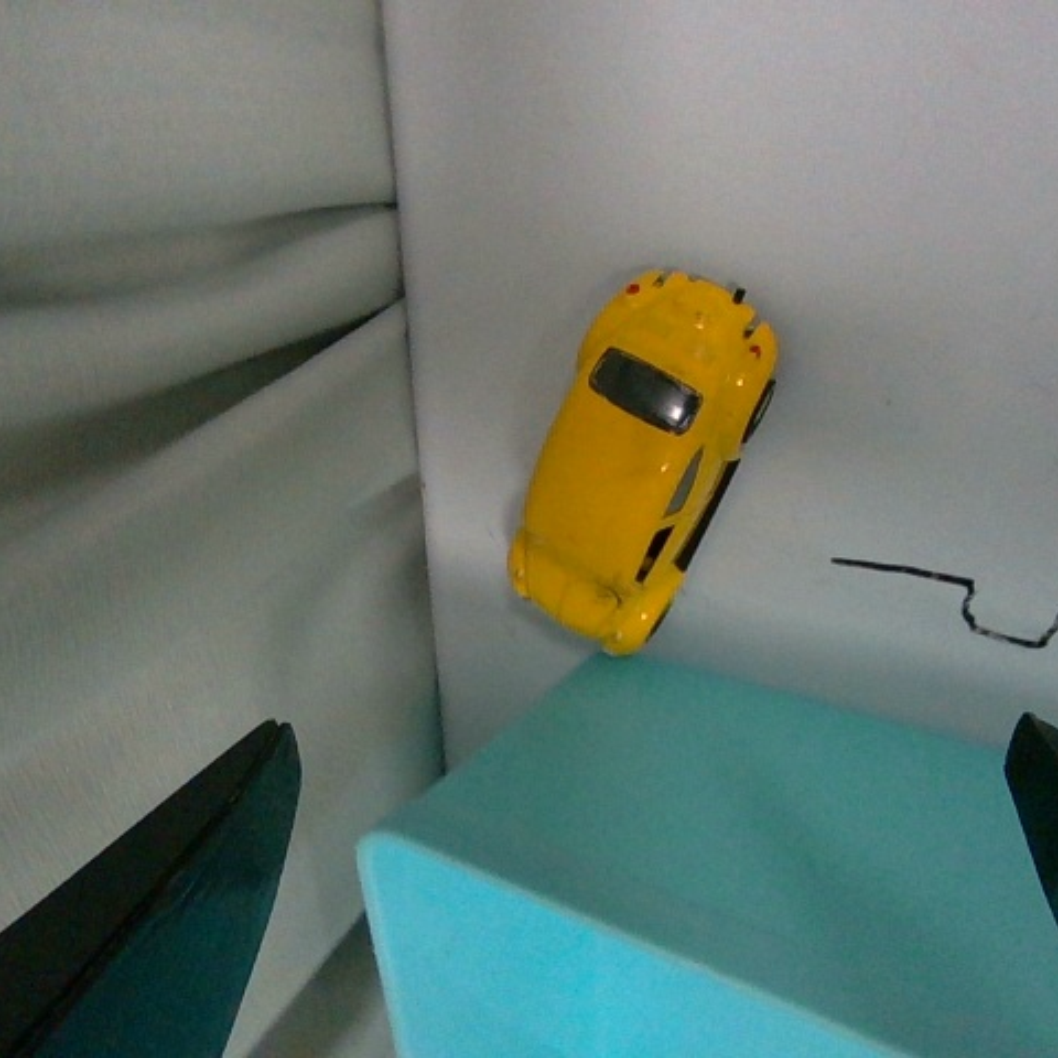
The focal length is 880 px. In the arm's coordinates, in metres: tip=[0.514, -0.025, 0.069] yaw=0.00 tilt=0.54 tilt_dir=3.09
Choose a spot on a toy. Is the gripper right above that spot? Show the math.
Toy: pixel (646, 457)
Spot straight below the gripper: (898, 396)
Gap right in the image ≈ -0.046 m
Gap up in the image ≈ -0.013 m
Image right, in the arm's axes = (cos(yaw), sin(yaw)) = (cos(0.00), sin(0.00)) = (1.000, 0.000)
Image up, in the arm's axes = (-sin(yaw), cos(yaw)) = (0.000, 1.000)
Move = gap right × image right + gap up × image up = -0.046 × (1.000, 0.000) + (-0.013) × (0.000, 1.000) = (-0.046, -0.013) m
New position = tip + move = (0.514, -0.025) + (-0.046, -0.013) = (0.468, -0.038) m
Distance to move = √((-0.046)² + (-0.013)²) = 0.048 m
Lined up (within 0.02 m)? 0.048 ≥ 0.02, so no
